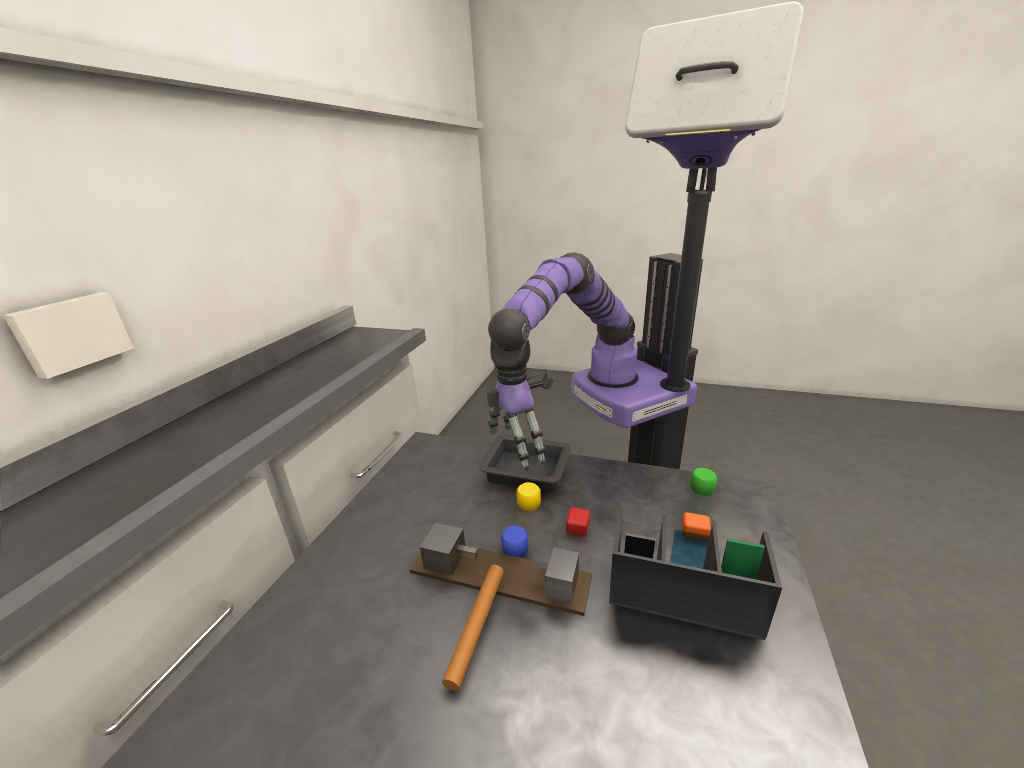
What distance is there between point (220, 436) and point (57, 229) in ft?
1.839

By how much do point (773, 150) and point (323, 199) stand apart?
2.553 metres

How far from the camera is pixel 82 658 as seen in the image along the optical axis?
0.779 meters

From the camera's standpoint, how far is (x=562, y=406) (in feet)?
10.322

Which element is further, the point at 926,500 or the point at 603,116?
the point at 603,116

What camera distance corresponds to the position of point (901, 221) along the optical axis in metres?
2.593

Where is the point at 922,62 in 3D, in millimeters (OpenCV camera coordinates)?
(2123, -1663, 2289)

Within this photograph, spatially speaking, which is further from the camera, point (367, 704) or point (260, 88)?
point (260, 88)

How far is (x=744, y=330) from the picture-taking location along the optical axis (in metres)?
3.117

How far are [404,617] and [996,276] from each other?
143.29 inches

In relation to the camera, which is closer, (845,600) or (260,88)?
(260,88)

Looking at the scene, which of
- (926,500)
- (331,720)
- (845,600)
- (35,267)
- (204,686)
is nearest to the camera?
(331,720)

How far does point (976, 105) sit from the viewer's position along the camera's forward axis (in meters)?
2.297

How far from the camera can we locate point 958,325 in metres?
2.726

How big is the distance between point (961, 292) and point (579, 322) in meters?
2.313

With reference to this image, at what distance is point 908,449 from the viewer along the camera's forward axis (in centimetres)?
251.4

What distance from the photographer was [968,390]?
9.380ft

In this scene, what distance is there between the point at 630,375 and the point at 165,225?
4.509 feet

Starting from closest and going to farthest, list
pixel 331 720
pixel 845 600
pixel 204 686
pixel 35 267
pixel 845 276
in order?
pixel 331 720, pixel 204 686, pixel 35 267, pixel 845 600, pixel 845 276

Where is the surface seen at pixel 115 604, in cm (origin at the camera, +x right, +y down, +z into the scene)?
(-73.5, 40.9, 82.1)

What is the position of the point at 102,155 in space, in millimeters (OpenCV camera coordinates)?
(-962, -537, 1040)

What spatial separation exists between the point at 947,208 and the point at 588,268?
2.820 m

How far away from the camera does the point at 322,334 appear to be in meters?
1.675
